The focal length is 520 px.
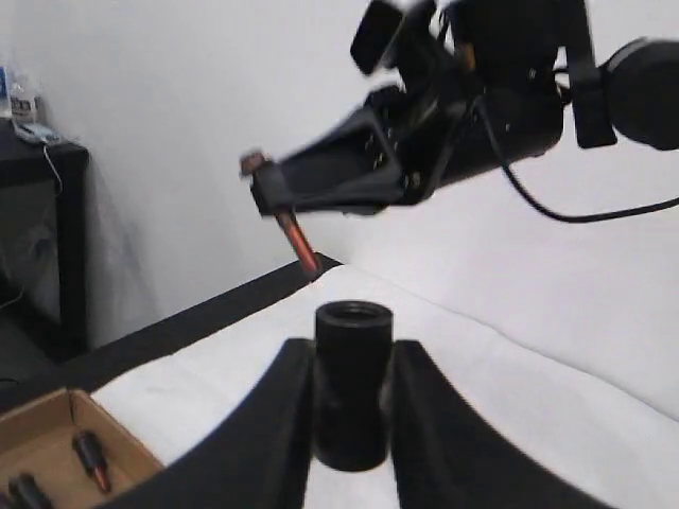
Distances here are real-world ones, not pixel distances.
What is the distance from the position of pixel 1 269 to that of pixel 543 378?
5.820 feet

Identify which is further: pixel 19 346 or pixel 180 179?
pixel 19 346

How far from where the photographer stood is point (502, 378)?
26.97 inches

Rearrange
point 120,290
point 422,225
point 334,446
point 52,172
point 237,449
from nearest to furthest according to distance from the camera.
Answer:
point 237,449 < point 334,446 < point 422,225 < point 52,172 < point 120,290

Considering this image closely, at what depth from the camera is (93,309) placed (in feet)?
5.082

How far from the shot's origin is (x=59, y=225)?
1.354m

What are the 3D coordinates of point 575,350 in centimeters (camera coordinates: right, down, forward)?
(31.7, 16.1, 71.3)

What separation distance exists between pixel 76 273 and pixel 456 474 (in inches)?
61.99

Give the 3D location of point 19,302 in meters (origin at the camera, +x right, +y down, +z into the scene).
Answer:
(-1.048, 0.232, 1.727)

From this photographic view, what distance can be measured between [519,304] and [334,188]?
544mm

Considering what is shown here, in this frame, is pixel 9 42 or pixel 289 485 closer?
pixel 289 485

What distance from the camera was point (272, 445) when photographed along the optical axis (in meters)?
0.074

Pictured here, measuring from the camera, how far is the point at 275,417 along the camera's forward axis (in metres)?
0.082

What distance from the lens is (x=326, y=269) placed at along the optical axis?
882 mm

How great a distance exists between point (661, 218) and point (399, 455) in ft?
2.015

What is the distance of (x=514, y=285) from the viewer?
74.2 centimetres

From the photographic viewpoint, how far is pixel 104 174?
50.30 inches
